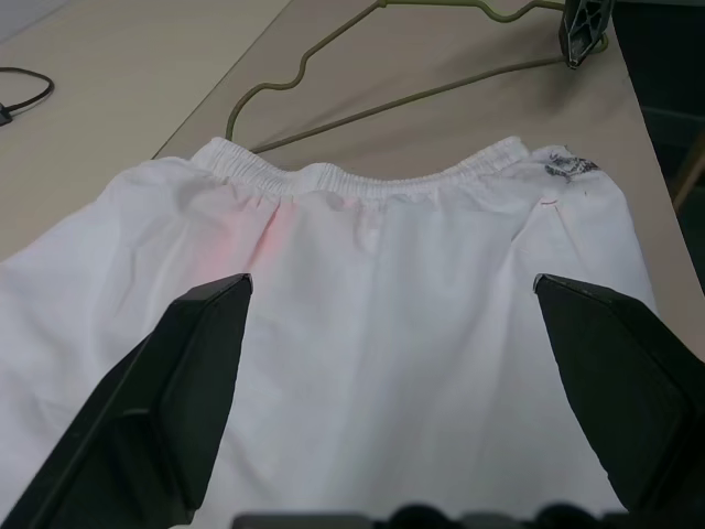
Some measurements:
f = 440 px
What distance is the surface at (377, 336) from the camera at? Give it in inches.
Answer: ~7.9in
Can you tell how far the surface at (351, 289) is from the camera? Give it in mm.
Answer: ~222mm
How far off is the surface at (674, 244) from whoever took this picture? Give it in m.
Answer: ~0.238m
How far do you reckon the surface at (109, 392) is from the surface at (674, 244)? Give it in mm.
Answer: ~280mm
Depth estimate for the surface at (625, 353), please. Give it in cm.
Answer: ~7.2cm
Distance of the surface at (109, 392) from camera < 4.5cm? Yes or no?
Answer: no
